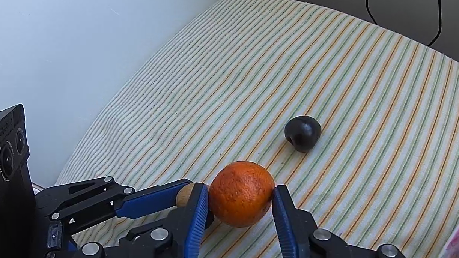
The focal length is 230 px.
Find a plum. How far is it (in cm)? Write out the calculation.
Pixel: (303, 134)
Edges: (291, 118), (315, 144)
Size in the image = sqrt((315 - 291)**2 + (144 - 118)**2) = 35 px
Physical size ~ 2.3 cm
Distance = focal length * physical size / size in the image = 230 * 2.3 / 35 = 15.1 cm
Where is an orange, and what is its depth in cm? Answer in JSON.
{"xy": [242, 194], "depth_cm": 11.2}
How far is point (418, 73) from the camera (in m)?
0.142
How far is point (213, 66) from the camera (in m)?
0.240
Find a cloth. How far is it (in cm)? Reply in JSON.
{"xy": [367, 105], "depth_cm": 15.0}
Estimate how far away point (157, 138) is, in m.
0.217
